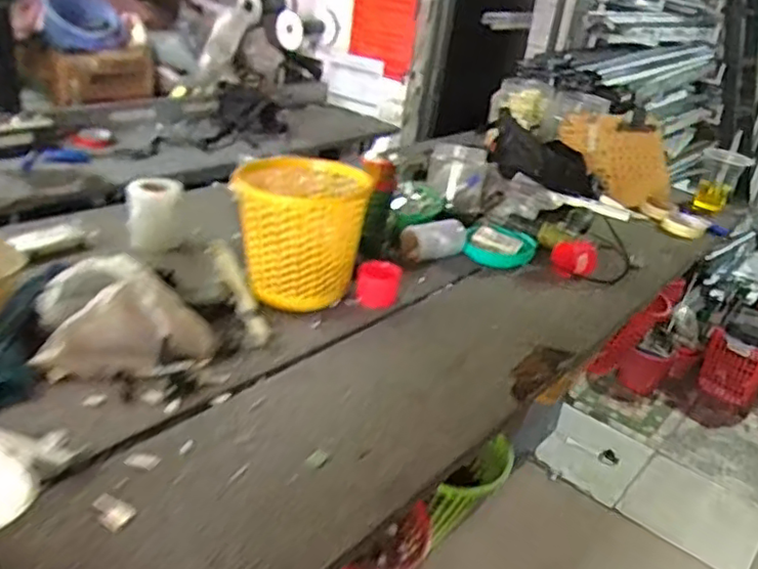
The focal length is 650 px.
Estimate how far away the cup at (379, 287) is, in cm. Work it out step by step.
Edges: (379, 260), (379, 309)
True size ≈ 7.9 cm
Size in pixels = 309 - 260 = 49 px
Depth = focal length · true size / size in pixels = 650 · 7.9 / 49 = 104.8 cm
